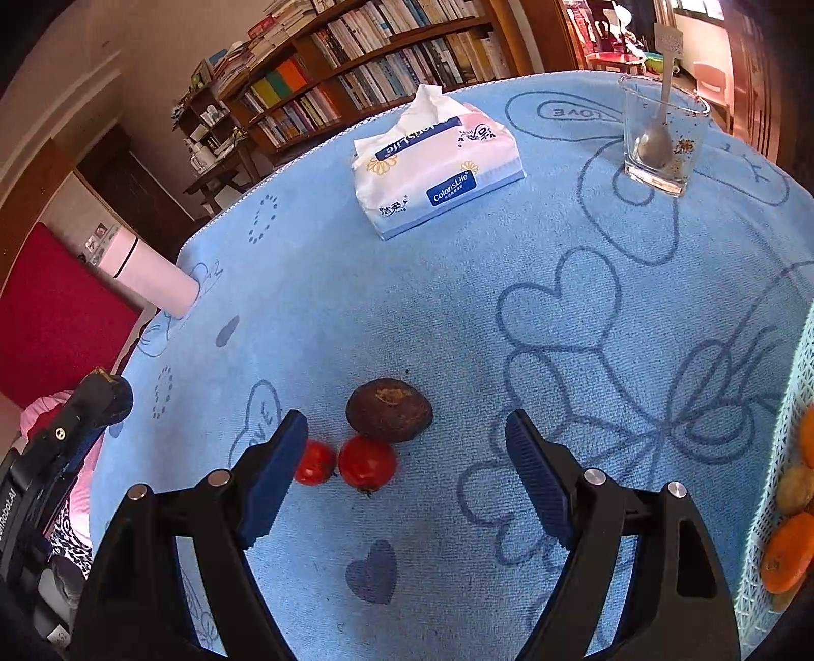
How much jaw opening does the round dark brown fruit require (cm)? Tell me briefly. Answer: roughly 4.1 cm
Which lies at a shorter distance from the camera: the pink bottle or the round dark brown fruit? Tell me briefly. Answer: The round dark brown fruit is nearer the lens.
